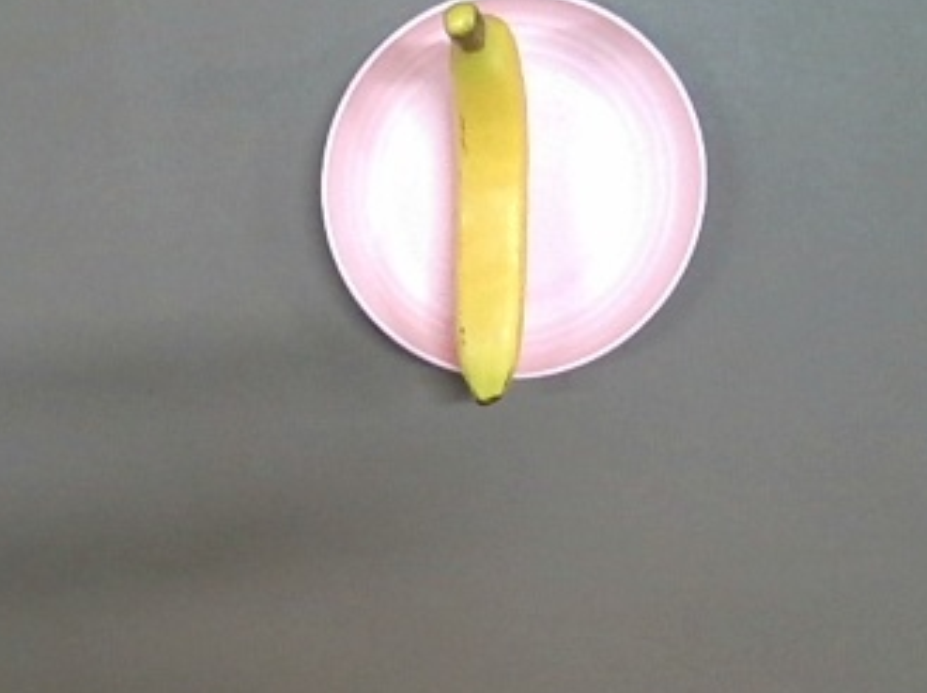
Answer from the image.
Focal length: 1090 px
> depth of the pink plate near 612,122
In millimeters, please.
559 mm, roughly.
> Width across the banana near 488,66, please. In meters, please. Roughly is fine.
Around 0.03 m, I'd say.
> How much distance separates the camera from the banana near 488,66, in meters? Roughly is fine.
It's roughly 0.50 m from the lens.
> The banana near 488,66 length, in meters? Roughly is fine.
0.19 m or so.
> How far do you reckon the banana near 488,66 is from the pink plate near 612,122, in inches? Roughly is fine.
Just about 4 in.
